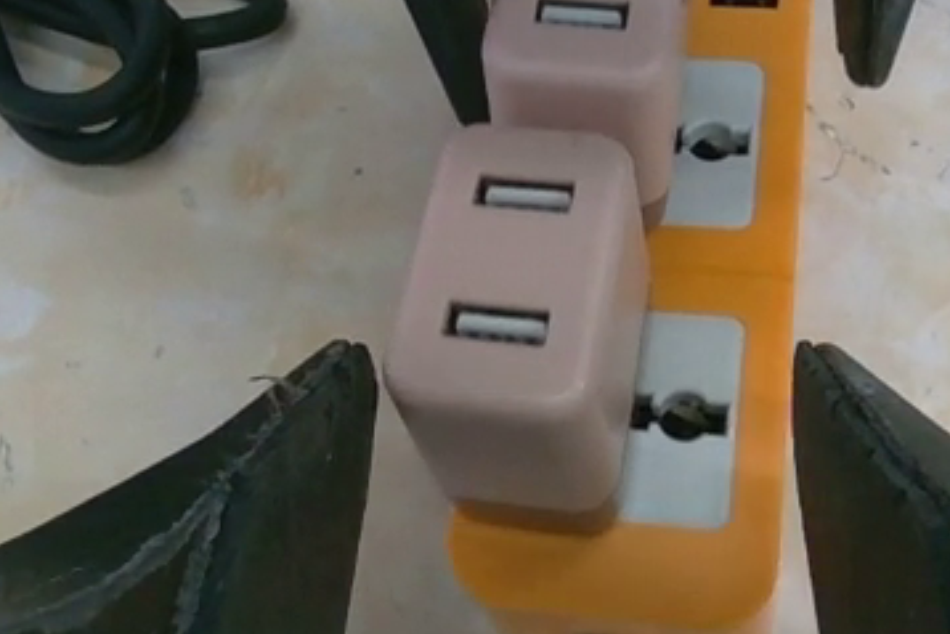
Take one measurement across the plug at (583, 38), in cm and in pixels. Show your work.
True size ~ 2.5 cm
Endpoints: (487, 31), (683, 46)
Apparent size = sqrt((683 - 487)**2 + (46 - 31)**2) = 197 px
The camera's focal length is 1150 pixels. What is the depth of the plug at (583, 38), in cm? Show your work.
Depth = focal length * true size / apparent size = 1150 * 2.5 / 197 = 14.6 cm
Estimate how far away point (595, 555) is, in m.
0.157
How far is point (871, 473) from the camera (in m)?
0.107
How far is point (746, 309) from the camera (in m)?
0.176
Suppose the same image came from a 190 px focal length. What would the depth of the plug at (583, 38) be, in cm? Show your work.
Depth = focal length * true size / apparent size = 190 * 2.5 / 197 = 2.4 cm
